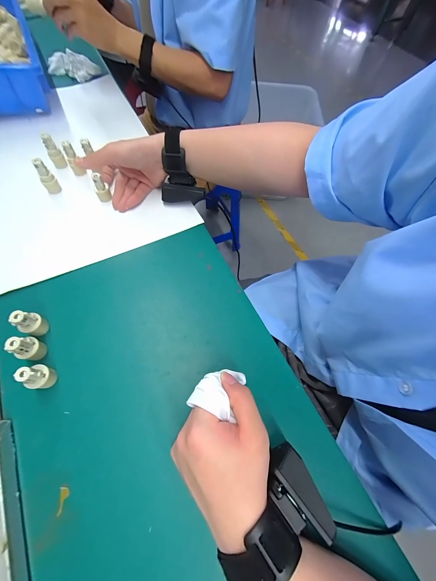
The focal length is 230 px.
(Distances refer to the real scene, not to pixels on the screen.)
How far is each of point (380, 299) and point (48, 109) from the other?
675 millimetres

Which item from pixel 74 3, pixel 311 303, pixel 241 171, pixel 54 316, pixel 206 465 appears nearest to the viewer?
pixel 206 465

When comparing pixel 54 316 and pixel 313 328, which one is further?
pixel 313 328

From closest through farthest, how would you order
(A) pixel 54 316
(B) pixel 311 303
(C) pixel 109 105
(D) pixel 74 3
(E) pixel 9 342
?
(E) pixel 9 342
(A) pixel 54 316
(B) pixel 311 303
(D) pixel 74 3
(C) pixel 109 105

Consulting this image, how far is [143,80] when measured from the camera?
51.5 centimetres

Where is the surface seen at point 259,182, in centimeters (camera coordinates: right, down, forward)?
(6.0, -15.7, 33.3)

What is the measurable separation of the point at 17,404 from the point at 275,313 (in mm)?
360

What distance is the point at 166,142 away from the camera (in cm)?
32.2

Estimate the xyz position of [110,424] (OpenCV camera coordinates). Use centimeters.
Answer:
(-12.0, 15.0, 25.4)

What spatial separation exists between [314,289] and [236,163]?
224mm

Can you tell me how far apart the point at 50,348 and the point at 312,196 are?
14.43 inches

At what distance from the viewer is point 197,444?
179mm

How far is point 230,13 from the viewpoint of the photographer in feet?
1.385

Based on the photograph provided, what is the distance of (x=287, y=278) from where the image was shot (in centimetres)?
43.5

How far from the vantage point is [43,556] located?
0.200 m

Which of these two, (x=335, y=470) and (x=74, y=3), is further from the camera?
(x=74, y=3)

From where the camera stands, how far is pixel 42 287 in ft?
0.996

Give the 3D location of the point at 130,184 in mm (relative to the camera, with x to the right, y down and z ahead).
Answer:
(-146, -177, 381)

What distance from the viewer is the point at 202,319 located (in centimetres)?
30.9

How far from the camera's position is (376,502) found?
11.83 inches

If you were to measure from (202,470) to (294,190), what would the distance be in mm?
353

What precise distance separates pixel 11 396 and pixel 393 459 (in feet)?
1.301

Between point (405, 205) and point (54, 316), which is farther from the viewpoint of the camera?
point (54, 316)
